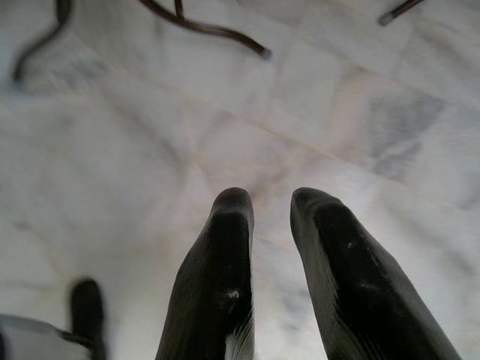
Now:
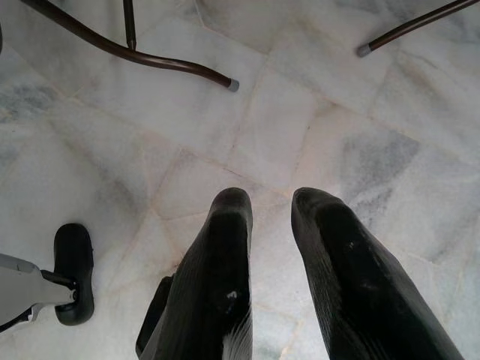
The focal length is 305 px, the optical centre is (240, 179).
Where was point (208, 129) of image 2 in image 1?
[244, 93]
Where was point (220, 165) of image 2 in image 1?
[257, 124]
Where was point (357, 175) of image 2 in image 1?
[385, 131]
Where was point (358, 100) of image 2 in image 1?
[383, 64]
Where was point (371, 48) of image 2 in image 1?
[393, 15]
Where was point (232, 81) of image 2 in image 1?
[265, 50]
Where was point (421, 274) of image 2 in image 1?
[453, 222]
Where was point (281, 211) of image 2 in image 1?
[314, 164]
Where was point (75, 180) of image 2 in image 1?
[126, 140]
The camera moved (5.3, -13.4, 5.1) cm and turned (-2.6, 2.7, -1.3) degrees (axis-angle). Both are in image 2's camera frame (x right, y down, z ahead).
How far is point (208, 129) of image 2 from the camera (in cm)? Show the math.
Match in image 1: (244, 93)
Lens distortion: small
With the camera's turn undone = (244, 93) rotated by (2.6, -2.7, 1.3) degrees = (232, 78)
Parallax in y = 78 - 129 = -51 px
Pixels from centre = 78 - 179 = -101 px
Depth = (focal length * move down - pixels from centre * move ahead) / parallax = (305 * (-13.4) - (-101) * 5.1) / (-51) = (-4087 - (-515.1)) / (-51) = -3571.9 / (-51) = 70.0 cm
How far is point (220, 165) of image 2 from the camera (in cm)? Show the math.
Match in image 1: (257, 124)
Lens distortion: small
With the camera's turn undone = (257, 124) rotated by (2.6, -2.7, 1.3) degrees = (244, 110)
Parallax in y = 110 - 165 = -55 px
Pixels from centre = 110 - 179 = -69 px
Depth = (focal length * move down - pixels from centre * move ahead) / parallax = (305 * (-13.4) - (-69) * 5.1) / (-55) = (-4087 - (-351.9)) / (-55) = -3735.1 / (-55) = 67.9 cm
